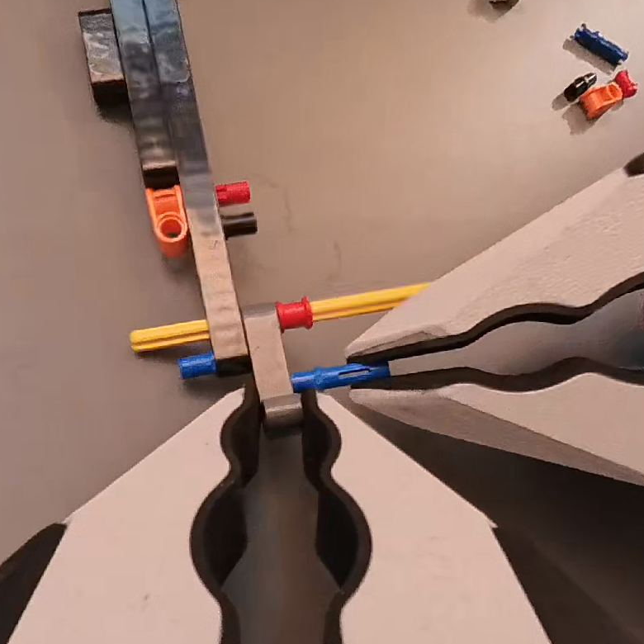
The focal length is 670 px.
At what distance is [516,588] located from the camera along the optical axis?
8.0cm

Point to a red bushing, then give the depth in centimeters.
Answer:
[295, 314], 15.5 centimeters

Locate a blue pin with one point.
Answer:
[330, 376]

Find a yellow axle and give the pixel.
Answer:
[360, 302]

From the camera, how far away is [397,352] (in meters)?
0.146

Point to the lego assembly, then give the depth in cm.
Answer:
(171, 136), 16.6 cm

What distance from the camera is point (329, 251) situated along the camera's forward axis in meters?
0.192

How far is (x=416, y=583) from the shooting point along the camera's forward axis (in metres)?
0.080

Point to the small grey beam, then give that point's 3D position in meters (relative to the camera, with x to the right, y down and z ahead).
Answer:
(272, 359), at (-0.012, 0.010, 0.150)

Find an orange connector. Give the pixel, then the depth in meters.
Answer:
(171, 220), 0.162 meters

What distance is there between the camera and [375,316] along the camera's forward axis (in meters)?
0.190
